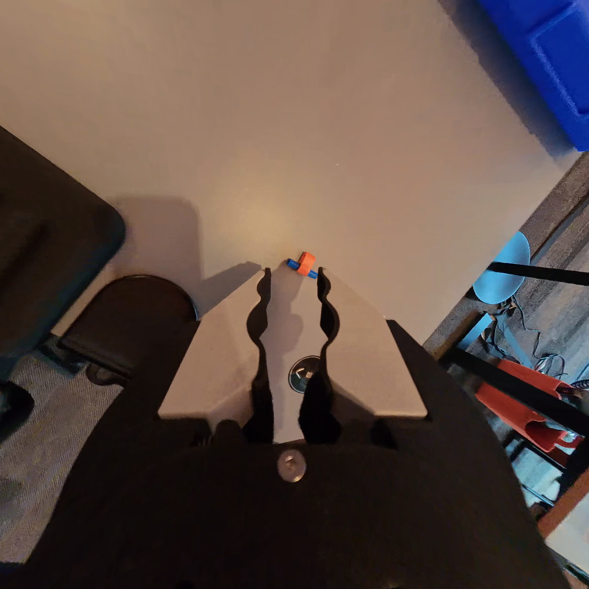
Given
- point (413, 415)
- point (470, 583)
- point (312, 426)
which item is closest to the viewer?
point (470, 583)

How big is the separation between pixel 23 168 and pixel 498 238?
0.331m

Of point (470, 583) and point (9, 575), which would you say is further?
point (9, 575)

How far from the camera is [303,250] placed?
0.177 metres

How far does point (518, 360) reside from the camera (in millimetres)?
1681

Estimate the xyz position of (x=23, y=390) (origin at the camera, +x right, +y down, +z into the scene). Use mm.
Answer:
(-529, 188, 482)

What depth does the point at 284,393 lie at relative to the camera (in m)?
0.202

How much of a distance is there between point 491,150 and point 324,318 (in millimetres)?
216

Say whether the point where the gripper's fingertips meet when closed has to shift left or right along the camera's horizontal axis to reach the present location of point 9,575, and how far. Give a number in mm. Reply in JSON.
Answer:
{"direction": "left", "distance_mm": 136}

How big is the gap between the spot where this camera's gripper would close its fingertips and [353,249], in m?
0.060

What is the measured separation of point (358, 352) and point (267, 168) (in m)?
0.132

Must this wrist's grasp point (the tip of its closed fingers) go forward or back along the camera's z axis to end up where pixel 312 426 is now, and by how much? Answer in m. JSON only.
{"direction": "forward", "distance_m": 0.054}

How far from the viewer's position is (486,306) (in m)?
1.457

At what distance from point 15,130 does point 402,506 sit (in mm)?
210

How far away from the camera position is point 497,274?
1306mm

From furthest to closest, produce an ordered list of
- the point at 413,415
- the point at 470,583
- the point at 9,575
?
1. the point at 9,575
2. the point at 413,415
3. the point at 470,583

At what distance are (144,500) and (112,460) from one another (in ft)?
0.050

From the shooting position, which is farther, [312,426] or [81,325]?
[312,426]

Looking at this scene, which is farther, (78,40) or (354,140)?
(354,140)

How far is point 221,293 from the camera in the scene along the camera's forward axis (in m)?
0.168

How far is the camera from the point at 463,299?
138.2 cm

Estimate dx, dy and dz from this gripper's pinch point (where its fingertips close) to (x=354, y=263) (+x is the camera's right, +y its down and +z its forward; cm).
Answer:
(4.6, -1.0, 3.9)

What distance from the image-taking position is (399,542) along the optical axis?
4.0 cm

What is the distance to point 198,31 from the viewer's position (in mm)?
132

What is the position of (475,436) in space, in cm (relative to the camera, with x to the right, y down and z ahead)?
(4.3, 3.4, 5.8)

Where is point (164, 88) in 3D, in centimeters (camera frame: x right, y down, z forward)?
(-7.0, -11.1, 13.3)
